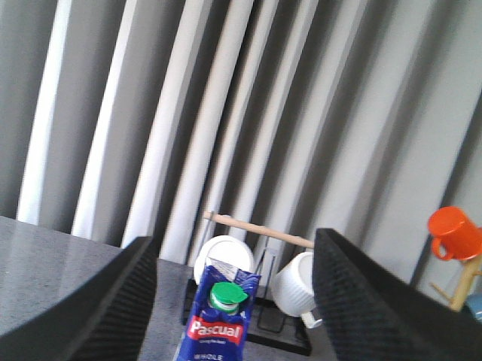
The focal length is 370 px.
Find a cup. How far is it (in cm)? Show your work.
Pixel: (454, 231)
Endpoints: (454, 207), (454, 258)
Size in the image = 258 - 207 = 51 px
Real size ≈ 9.1 cm
Distance from the camera = focal length · real size / size in the image = 370 · 9.1 / 51 = 66.0 cm
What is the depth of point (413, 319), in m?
0.070
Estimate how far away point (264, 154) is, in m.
0.772
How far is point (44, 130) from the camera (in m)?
0.737
